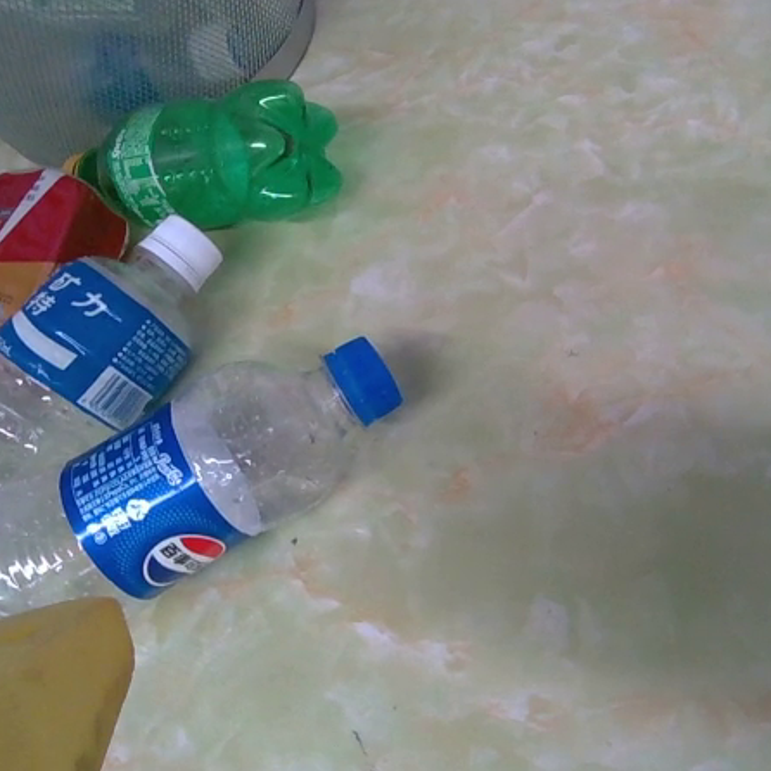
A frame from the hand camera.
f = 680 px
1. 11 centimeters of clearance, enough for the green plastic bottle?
yes
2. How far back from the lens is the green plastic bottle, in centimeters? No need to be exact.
It's about 30 centimeters away.
